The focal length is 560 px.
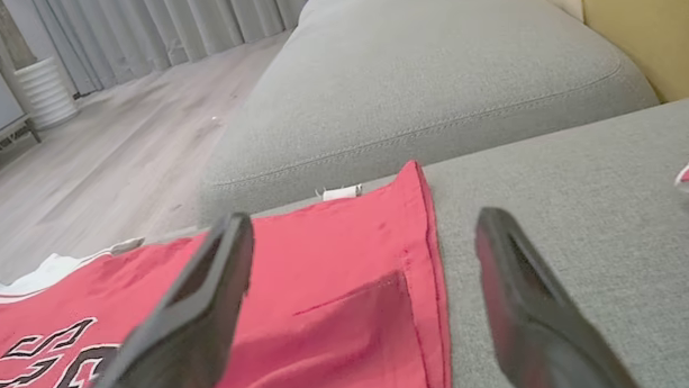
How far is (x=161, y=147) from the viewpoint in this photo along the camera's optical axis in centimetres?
217.1

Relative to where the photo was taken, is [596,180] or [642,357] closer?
[642,357]

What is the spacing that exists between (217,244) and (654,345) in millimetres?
189

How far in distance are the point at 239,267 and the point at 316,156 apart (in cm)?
54.4

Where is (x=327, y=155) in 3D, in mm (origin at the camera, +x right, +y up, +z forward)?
(-19, 44, 636)

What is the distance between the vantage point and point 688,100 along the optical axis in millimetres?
423

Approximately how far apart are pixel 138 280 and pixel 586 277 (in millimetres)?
298

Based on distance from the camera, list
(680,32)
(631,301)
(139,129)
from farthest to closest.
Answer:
(139,129)
(680,32)
(631,301)

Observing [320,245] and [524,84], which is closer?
[320,245]

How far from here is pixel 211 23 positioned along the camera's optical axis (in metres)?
3.80

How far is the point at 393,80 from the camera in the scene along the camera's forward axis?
0.70 m

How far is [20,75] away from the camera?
314.6 cm

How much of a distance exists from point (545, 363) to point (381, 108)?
59.4 cm

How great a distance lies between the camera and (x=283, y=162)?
2.145 ft

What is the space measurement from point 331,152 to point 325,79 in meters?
0.20

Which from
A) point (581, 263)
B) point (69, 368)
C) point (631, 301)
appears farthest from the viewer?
point (69, 368)

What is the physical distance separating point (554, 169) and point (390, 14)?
30.29 inches

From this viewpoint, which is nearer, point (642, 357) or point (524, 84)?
point (642, 357)

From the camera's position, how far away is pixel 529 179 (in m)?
0.36

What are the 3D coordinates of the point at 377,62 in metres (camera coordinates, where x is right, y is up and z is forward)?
(0.046, 0.185, 0.774)

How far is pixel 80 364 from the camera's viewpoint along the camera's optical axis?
0.32 meters

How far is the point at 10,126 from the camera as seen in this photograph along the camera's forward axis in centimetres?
285.3

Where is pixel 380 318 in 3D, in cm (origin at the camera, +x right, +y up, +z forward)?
(1.6, -5.4, 24.2)
